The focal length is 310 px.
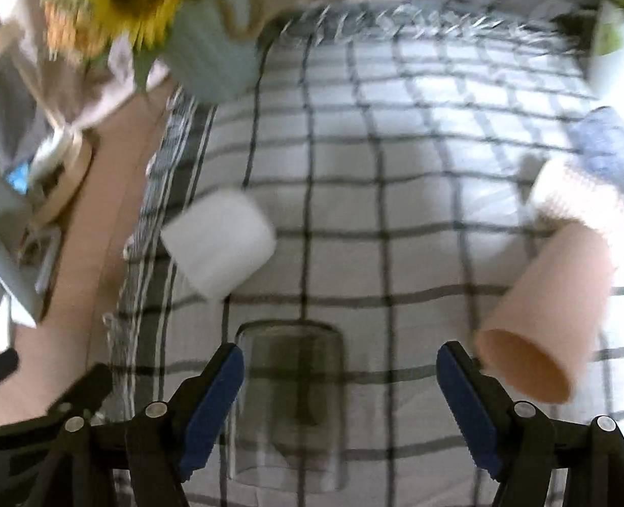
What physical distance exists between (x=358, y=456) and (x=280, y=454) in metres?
0.053

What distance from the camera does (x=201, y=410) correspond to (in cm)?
7.5

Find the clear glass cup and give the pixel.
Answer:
(292,402)

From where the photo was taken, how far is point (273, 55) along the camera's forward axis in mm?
390

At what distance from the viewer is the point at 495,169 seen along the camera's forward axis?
0.240 m

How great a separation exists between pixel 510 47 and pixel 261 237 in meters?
0.451

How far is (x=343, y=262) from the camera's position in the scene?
0.761 ft

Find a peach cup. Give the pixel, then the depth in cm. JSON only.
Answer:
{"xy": [548, 316], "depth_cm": 12.2}

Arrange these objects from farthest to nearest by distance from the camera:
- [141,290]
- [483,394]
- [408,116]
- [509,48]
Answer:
1. [509,48]
2. [408,116]
3. [141,290]
4. [483,394]

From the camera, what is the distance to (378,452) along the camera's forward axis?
17.0cm

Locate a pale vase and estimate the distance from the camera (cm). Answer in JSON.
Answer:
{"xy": [213, 52], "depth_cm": 28.1}

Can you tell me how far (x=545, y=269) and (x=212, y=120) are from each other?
0.371m

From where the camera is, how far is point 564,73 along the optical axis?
285mm

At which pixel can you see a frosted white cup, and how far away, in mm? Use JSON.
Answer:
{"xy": [219, 245], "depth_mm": 198}

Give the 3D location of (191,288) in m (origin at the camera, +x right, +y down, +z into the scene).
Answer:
(-0.103, 0.029, 0.249)

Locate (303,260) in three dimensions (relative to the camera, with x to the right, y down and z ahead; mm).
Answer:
(-6, 5, 239)

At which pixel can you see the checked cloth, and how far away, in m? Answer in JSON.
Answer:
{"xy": [386, 159], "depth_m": 0.266}

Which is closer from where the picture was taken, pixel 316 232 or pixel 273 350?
pixel 273 350

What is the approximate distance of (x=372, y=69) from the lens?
1.089ft

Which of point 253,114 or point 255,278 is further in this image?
point 253,114

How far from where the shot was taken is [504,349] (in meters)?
0.167

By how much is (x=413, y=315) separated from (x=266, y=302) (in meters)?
0.107

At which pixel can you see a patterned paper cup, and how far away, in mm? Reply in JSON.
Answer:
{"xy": [584, 202], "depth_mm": 157}
